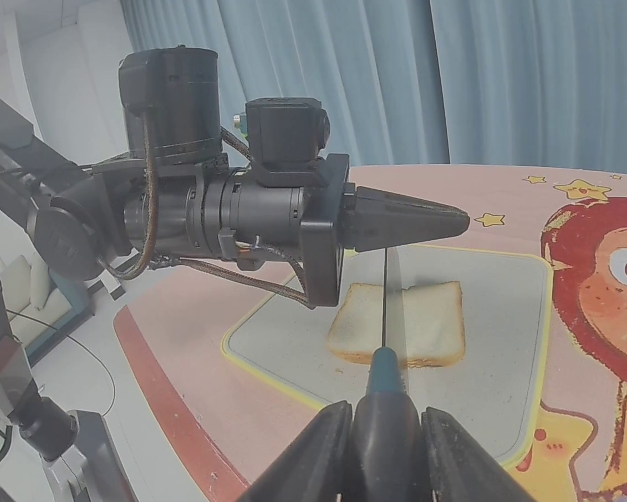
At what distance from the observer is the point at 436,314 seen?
0.20m

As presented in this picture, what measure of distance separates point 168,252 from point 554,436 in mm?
241

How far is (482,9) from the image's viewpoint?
623 millimetres

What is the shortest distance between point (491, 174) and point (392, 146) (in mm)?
762

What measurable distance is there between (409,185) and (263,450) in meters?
0.43

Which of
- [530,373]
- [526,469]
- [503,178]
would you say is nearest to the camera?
[526,469]

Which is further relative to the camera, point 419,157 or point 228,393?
point 419,157

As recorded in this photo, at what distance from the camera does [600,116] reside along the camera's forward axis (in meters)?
0.52

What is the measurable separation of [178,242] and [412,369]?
0.16 m

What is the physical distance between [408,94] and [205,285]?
0.96 meters

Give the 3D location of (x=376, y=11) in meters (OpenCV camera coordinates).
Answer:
(0.175, -0.868, 0.850)

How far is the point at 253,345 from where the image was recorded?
0.25 metres

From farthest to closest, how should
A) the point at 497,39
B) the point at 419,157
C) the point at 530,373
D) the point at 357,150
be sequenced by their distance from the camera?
the point at 357,150, the point at 419,157, the point at 497,39, the point at 530,373

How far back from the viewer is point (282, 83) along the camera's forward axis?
140.1 centimetres

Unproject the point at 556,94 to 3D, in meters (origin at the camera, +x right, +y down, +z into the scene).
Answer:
(0.693, -0.496, 0.601)

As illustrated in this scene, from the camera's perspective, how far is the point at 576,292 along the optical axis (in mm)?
161

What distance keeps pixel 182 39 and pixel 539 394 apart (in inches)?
101.66

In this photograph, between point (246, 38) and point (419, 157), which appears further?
point (246, 38)

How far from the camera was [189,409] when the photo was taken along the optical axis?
8.18 inches

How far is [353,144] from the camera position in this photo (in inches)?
50.38

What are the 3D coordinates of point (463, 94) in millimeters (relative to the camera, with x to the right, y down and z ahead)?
(465, -529, 795)

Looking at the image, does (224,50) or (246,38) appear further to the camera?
(224,50)

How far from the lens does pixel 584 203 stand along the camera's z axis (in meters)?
0.25
